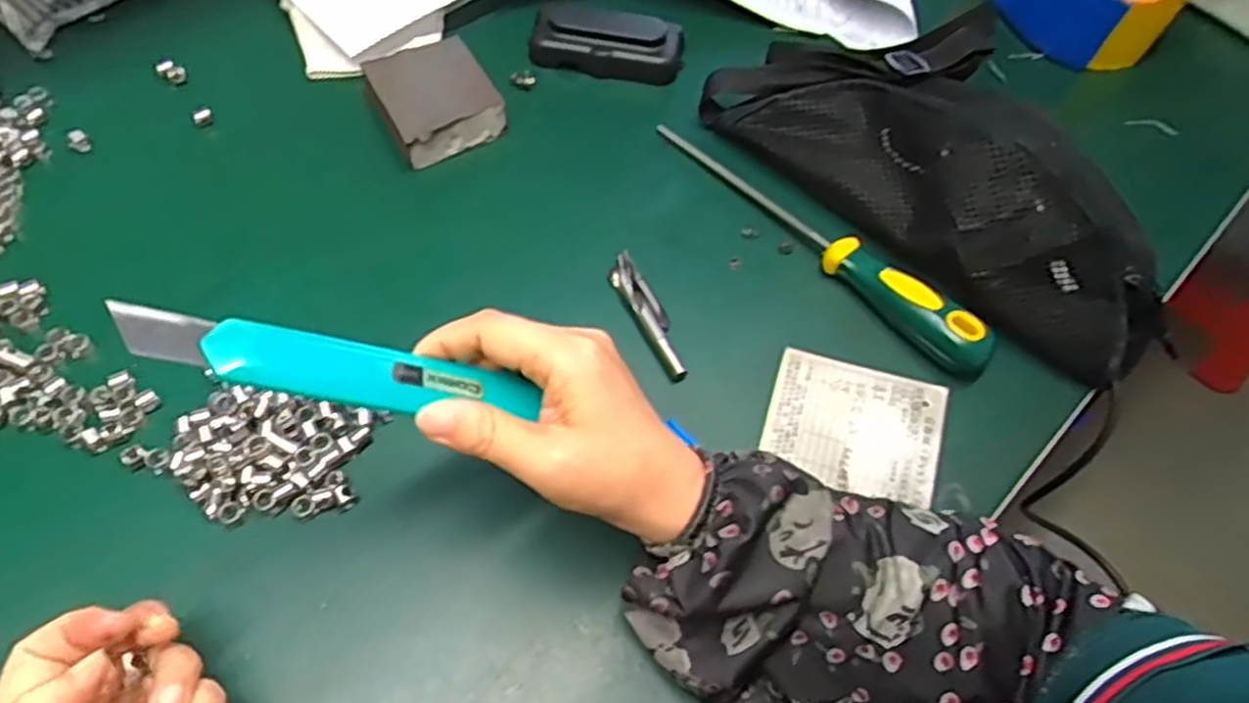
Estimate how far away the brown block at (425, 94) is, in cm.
49.5
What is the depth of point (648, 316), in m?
0.426
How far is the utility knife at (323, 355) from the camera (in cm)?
27.5
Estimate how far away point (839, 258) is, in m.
0.442
